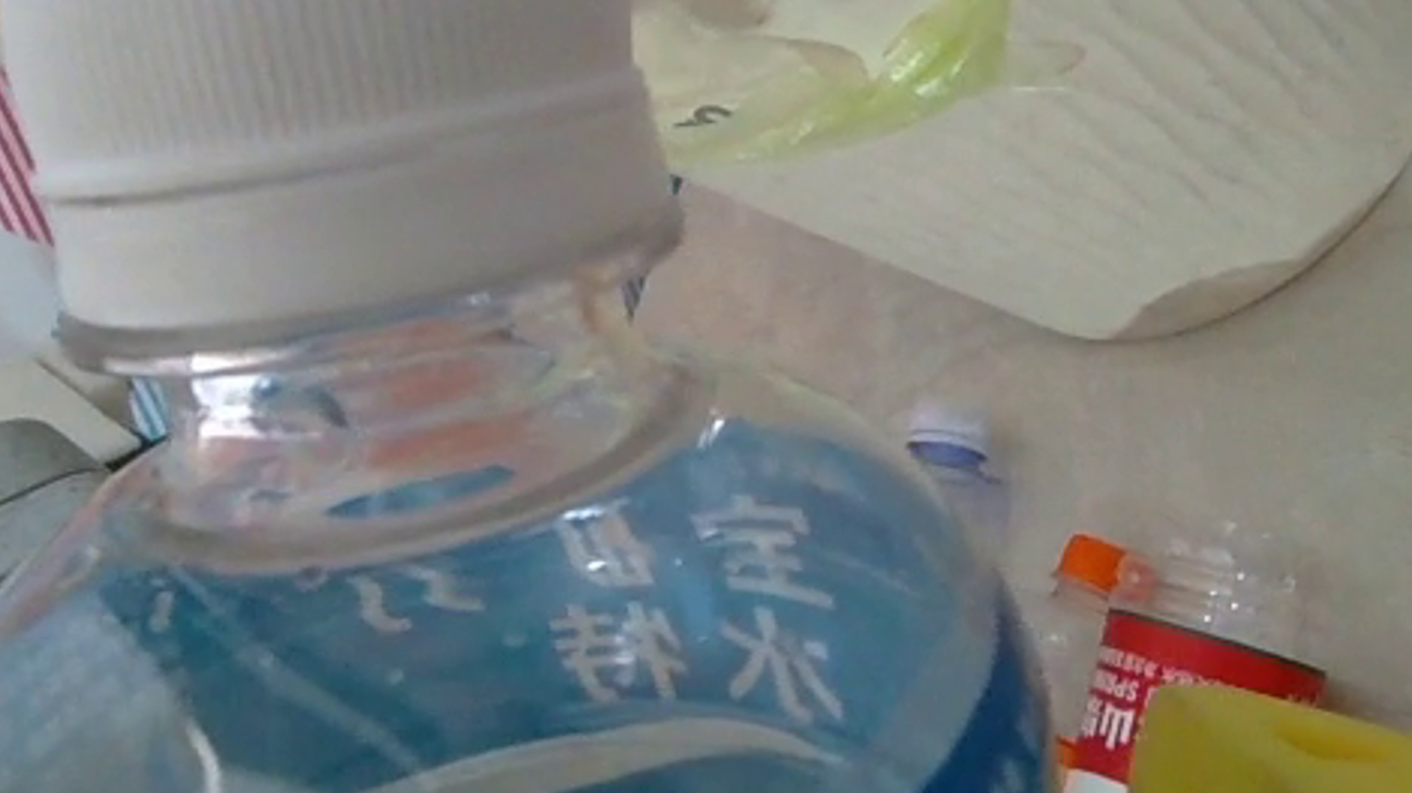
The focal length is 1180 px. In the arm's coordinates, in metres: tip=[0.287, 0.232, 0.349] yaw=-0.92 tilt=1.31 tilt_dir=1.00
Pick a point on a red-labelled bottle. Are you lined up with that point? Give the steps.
Red-labelled bottle: pixel (1209, 659)
Going straight down, the gripper lands at: (635, 752)
Error right in the image ≈ -0.086 m (measured parallel to the ground, though from here the point appears right of the landing spot)
Error up in the image ≈ 0.103 m
Image right, in the arm's axes = (cos(yaw), sin(yaw)) = (cos(-0.92), sin(-0.92)) = (0.606, -0.796)
Image up, in the arm's axes = (-sin(yaw), cos(yaw)) = (0.796, 0.606)
Move = error right × image right + error up × image up = -0.086 × (0.606, -0.796) + 0.103 × (0.796, 0.606) = (0.030, 0.131) m
Target = tip + move = (0.287, 0.232) + (0.030, 0.131) = (0.317, 0.363) m
Length of the move = √(0.030² + 0.131²) = 0.134 m
Lined up (within 0.02 m)? 0.134 ≥ 0.02, so no
